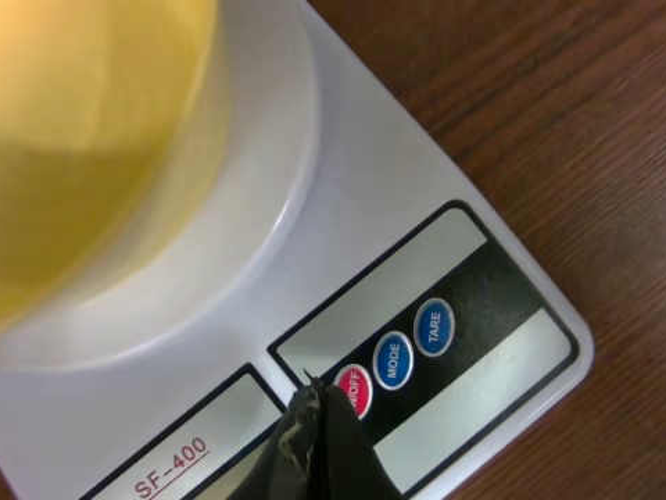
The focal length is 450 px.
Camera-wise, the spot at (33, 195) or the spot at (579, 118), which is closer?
spot at (33, 195)
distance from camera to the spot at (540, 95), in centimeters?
15.3
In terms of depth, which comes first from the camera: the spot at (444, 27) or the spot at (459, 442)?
spot at (459, 442)
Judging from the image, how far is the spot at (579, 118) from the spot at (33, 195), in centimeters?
16.7
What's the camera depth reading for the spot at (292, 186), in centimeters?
11.7
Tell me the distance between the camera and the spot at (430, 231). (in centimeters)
12.6
